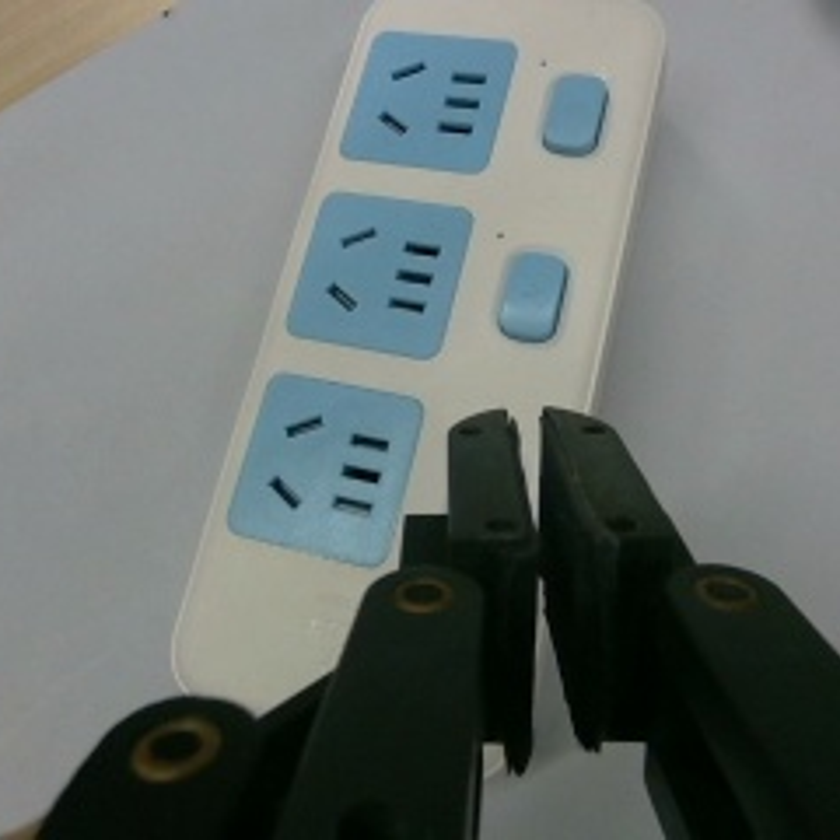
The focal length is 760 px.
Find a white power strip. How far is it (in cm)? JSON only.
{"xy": [442, 309], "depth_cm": 15.4}
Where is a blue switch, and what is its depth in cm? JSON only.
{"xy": [533, 271], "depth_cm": 15.2}
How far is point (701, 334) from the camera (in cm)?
17.5
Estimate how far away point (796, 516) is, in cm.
16.1
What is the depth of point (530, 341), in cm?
15.0
